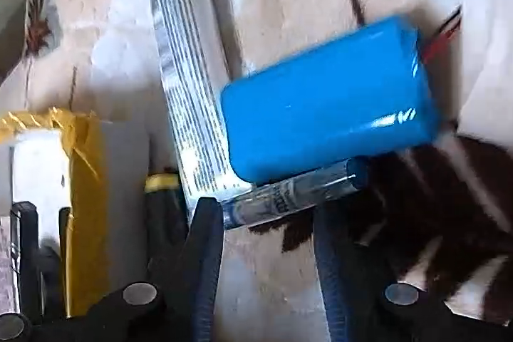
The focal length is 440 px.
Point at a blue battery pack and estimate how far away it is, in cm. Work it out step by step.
Location: (358, 94)
Edges: (312, 49), (340, 161)
Span in pixels = sqrt((340 - 312)^2 + (161 - 49)^2) = 115 px
Actual span: about 3.2 cm
Distance = focal length * actual span / span in pixels = 440 * 3.2 / 115 = 12.2 cm
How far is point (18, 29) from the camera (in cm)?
148.6
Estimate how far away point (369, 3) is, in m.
0.129
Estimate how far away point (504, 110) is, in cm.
8.6
